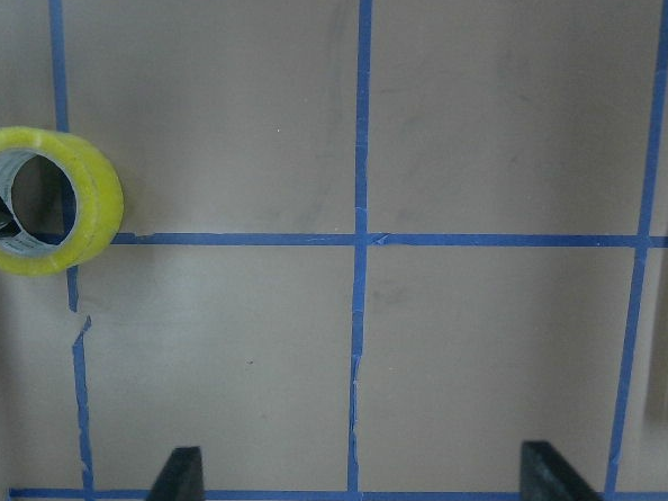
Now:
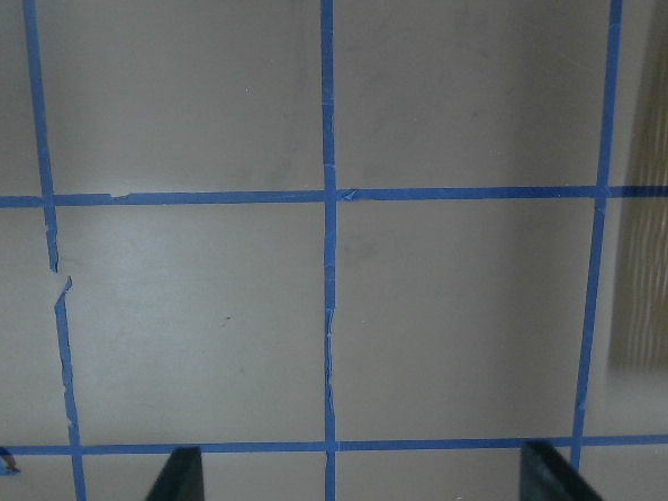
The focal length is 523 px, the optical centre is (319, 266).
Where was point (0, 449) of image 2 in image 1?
[12, 492]
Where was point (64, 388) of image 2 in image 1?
[79, 431]
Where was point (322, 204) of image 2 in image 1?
[352, 248]
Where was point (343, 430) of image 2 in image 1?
[367, 480]
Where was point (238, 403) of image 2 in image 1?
[259, 450]
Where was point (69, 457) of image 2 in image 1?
out of view
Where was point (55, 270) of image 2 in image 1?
[74, 310]
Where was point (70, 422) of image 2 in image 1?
[84, 465]
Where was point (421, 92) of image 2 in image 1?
[458, 136]
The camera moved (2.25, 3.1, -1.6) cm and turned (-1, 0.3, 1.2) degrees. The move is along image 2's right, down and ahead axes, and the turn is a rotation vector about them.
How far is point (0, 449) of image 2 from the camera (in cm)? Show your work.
In image 1: (12, 492)
Lens distortion: small
With the camera's turn undone = (12, 492) rotated by (1, -0.3, -1.2) degrees = (15, 488)
Disparity in y = 488 − 449 = 39 px
Pixels from centre = 488 − 266 = 222 px
Depth = (focal length × move down − pixels from centre × move ahead) ÷ disparity = (523 × 3.1 − 222 × (-1.6)) ÷ 39 = (1621.3 − (-355.2)) ÷ 39 = 1976.5 ÷ 39 = 50.7 cm
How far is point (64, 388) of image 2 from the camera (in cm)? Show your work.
In image 1: (79, 431)
Lens distortion: small
With the camera's turn undone = (79, 431) rotated by (1, -0.3, -1.2) degrees = (80, 426)
Disparity in y = 426 − 388 = 38 px
Pixels from centre = 426 − 266 = 160 px
Depth = (focal length × move down − pixels from centre × move ahead) ÷ disparity = (523 × 3.1 − 160 × (-1.6)) ÷ 38 = (1621.3 − (-256)) ÷ 38 = 1877.3 ÷ 38 = 49.4 cm
